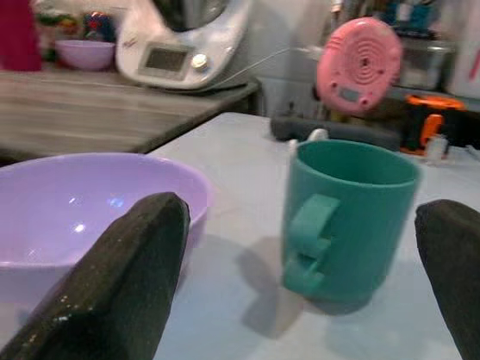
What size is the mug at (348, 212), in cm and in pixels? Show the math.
Real size ≈ 11.0 cm
Edges: (337, 301), (358, 143)
Apparent size = √((358 - 337)² + (301 - 143)²) = 159 px
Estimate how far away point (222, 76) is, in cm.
75.4
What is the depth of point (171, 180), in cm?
25.8
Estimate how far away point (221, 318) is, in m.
0.21
